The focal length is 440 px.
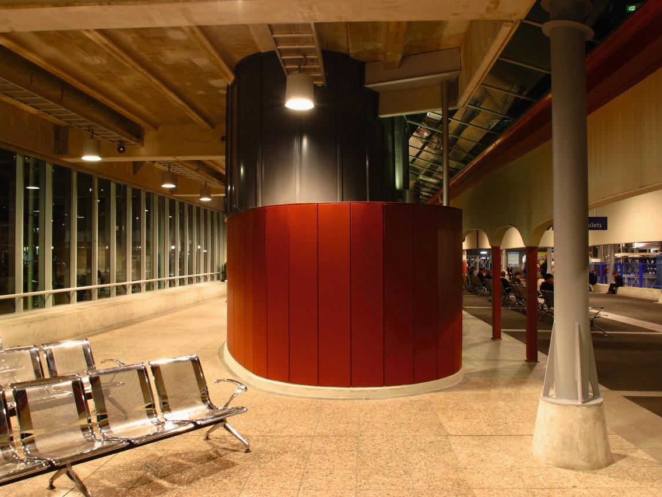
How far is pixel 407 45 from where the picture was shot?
23.3 ft

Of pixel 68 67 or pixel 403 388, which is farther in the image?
pixel 68 67

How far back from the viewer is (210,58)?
7.44 metres

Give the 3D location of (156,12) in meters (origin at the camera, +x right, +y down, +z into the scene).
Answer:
(-1.70, -2.31, 4.31)

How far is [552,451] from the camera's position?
3.69 meters

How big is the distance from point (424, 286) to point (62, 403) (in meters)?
4.13

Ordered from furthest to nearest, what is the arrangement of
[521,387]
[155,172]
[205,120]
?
[155,172]
[205,120]
[521,387]

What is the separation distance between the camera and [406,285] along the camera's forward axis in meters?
5.65

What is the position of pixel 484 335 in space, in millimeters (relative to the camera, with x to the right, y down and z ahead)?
(3656, 2062, 10237)

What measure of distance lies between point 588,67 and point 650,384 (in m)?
4.53

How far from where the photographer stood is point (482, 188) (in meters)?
11.7

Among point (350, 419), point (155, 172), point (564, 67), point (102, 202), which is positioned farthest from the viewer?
point (155, 172)

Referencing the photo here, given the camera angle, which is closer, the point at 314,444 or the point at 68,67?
the point at 314,444

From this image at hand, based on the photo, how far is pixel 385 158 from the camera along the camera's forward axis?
8.14 meters

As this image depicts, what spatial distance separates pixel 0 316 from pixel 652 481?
1132 centimetres

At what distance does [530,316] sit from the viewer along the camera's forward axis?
24.8 ft

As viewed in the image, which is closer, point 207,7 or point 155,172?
point 207,7

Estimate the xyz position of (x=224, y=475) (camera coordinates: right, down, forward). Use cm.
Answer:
(-86, 184, 356)

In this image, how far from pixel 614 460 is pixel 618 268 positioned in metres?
24.7

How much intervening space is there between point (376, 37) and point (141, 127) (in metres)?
7.61

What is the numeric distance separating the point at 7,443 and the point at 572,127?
17.0 ft

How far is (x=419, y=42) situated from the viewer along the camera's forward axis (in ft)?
23.0

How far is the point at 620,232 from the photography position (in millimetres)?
17810
